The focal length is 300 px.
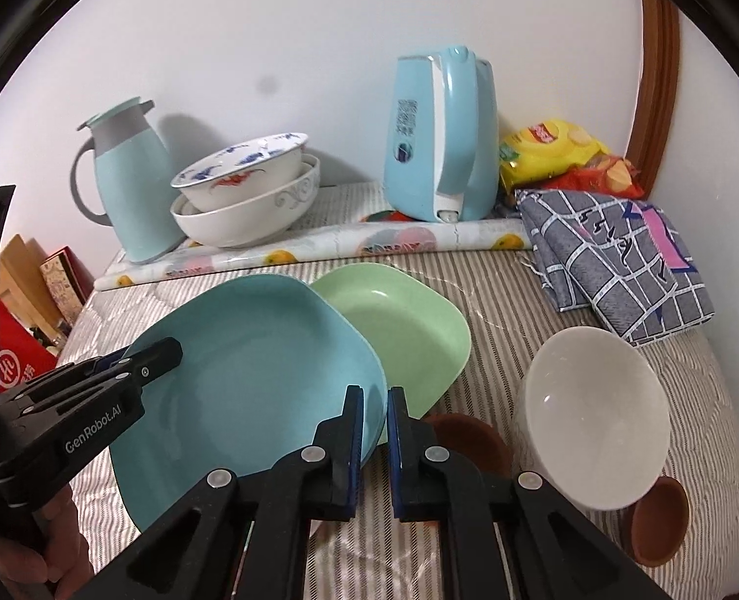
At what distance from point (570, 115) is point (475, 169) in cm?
29.4

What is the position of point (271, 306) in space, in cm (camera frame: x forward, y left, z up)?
(18.1, 6.1, -0.4)

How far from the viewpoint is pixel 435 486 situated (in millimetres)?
67

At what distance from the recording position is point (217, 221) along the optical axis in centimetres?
27.8

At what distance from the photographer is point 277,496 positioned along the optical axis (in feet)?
0.191

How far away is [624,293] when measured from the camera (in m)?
0.190

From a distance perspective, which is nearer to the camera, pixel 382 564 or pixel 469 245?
pixel 382 564

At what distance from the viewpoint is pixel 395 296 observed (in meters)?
0.267

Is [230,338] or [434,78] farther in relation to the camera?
[434,78]

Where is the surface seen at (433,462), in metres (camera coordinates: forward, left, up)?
(0.072, -0.017, -0.043)

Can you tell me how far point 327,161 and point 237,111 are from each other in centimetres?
16.8

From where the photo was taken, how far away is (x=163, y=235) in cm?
35.9

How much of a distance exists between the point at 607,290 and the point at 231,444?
30.4 centimetres

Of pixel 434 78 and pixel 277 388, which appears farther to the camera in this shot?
pixel 434 78

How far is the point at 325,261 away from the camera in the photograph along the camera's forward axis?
322 mm

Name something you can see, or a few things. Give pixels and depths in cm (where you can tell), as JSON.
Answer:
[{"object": "white bowl", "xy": [594, 416], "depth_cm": 17.6}, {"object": "blue kettle", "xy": [442, 136]}, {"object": "green plate", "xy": [403, 327], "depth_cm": 25.6}, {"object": "checked cloth", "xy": [614, 258]}, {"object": "light-blue jug", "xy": [133, 180], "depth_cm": 28.9}, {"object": "blue square plate", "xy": [251, 377], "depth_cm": 16.8}]

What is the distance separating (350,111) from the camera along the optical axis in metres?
0.381

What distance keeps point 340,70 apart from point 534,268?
36.5 cm
